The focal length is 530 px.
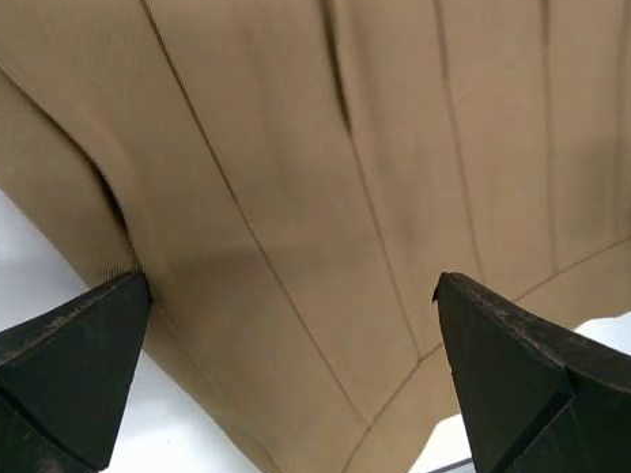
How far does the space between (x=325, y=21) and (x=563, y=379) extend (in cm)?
12.6

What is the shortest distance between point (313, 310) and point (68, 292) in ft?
0.272

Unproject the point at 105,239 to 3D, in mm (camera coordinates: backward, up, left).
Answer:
(-153, -1, 61)

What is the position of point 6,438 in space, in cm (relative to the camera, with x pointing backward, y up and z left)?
(-8.2, -3.1, 4.8)

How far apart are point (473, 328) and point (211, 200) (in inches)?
3.43

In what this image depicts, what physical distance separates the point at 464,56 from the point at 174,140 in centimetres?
10.7

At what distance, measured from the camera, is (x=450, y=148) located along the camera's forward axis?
0.201m

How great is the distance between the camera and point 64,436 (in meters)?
0.101

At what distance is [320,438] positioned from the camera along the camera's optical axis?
8.07 inches

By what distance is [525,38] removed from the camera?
197 mm

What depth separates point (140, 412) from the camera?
0.628 ft

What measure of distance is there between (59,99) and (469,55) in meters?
0.136

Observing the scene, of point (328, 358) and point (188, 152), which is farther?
point (328, 358)

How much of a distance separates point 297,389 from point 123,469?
71 mm

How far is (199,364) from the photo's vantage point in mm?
175

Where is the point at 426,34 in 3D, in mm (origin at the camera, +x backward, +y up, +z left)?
(-180, 69, -38)

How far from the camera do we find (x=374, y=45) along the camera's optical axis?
17.2 centimetres

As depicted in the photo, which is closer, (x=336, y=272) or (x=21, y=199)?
(x=21, y=199)

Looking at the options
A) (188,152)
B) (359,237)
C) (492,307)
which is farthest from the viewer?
(359,237)

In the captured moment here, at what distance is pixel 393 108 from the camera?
0.184 metres

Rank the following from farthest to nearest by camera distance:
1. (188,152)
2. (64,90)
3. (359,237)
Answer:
(359,237) → (188,152) → (64,90)

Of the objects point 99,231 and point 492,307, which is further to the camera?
point 99,231

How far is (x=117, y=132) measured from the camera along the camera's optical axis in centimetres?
14.4
